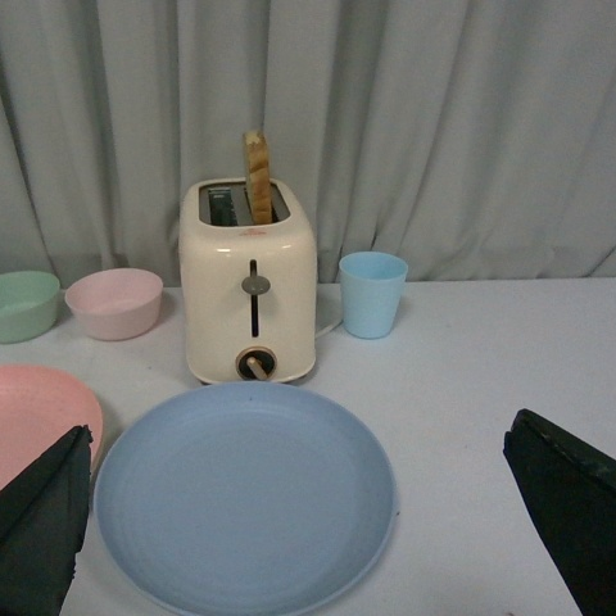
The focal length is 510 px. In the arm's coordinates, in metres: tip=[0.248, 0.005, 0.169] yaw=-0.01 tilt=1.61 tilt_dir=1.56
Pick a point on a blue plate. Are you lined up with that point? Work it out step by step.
Blue plate: pixel (241, 494)
Going straight down, the gripper lands: below the image
Offset right in the image ~ -0.013 m
Offset up in the image ~ 0.211 m
Image right, in the arm's axes = (cos(yaw), sin(yaw)) = (cos(-0.01), sin(-0.01)) = (1.000, -0.010)
Image up, in the arm's axes = (-sin(yaw), cos(yaw)) = (0.010, 1.000)
Move = offset right * image right + offset up * image up = -0.013 * (1.000, -0.010) + 0.211 * (0.010, 1.000) = (-0.011, 0.211) m
Goal = tip + move = (0.248, 0.005) + (-0.011, 0.211) = (0.237, 0.216) m
Length of the move = sqrt((-0.011)**2 + 0.211**2) = 0.211 m
Lined up (within 0.02 m)? 0.211 >= 0.02, so no
